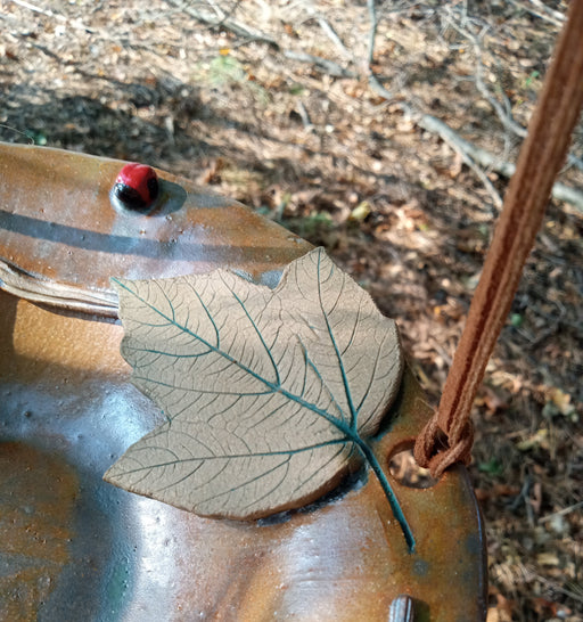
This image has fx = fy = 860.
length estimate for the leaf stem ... 28mm
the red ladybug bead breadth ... 12mm
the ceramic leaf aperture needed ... 74mm
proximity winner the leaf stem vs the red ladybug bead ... The leaf stem
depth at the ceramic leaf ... 193mm
